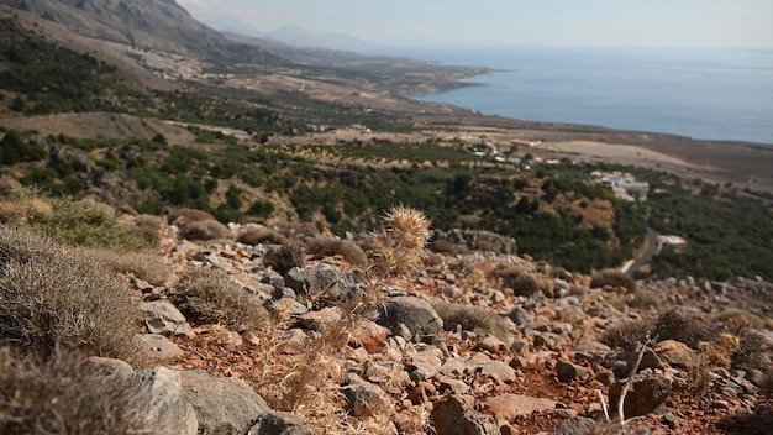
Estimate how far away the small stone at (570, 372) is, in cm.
490.2
